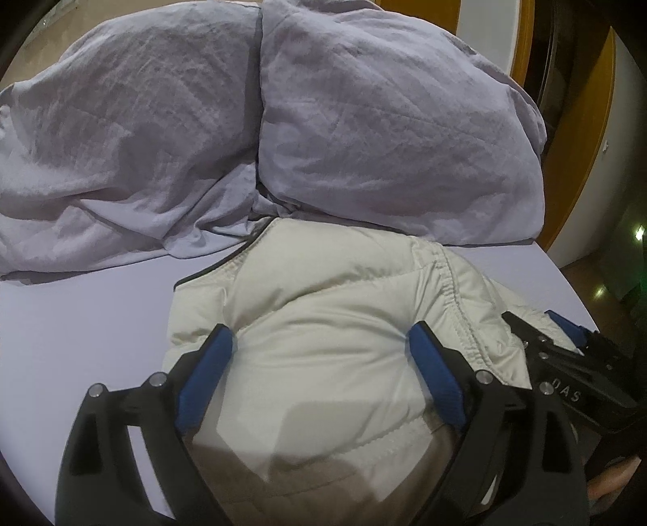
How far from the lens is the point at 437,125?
230mm

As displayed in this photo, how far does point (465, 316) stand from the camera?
12.0 cm

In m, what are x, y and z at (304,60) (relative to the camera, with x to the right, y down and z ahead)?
(-0.020, -0.217, 0.200)

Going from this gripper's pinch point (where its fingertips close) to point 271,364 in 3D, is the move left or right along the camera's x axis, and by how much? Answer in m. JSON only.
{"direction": "left", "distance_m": 0.023}

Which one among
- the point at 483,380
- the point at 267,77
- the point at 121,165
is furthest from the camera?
the point at 267,77

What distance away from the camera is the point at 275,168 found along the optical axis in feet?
0.92

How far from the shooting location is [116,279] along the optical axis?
0.646ft

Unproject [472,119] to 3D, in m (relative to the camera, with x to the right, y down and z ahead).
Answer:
(0.187, -0.180, 0.230)

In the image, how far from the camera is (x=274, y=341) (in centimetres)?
11.1

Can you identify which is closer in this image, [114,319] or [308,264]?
[308,264]

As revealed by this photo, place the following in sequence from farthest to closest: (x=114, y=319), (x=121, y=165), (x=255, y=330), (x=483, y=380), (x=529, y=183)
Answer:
1. (x=529, y=183)
2. (x=121, y=165)
3. (x=114, y=319)
4. (x=255, y=330)
5. (x=483, y=380)

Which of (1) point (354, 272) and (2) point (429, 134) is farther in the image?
(2) point (429, 134)

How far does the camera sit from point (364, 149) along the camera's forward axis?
24.8 cm

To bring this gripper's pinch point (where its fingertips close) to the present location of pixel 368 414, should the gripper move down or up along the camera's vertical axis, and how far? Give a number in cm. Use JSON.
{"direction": "down", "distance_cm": 2.7}

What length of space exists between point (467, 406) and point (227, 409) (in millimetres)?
95

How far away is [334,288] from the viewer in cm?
12.6

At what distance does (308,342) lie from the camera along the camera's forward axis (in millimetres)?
108

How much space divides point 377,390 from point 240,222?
10.40 inches

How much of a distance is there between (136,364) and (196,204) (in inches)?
7.80

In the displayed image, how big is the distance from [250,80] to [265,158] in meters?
0.11

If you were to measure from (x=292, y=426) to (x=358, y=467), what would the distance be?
0.03m

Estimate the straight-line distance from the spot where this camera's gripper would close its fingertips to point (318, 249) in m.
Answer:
0.04

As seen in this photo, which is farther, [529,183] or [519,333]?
[529,183]

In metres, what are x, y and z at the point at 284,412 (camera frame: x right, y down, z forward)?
(-0.016, 0.061, 0.089)

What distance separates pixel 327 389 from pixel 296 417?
0.71 inches

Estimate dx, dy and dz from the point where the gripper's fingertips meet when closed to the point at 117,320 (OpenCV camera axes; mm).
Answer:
(-184, 16, 31)

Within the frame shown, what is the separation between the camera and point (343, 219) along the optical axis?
32.1cm
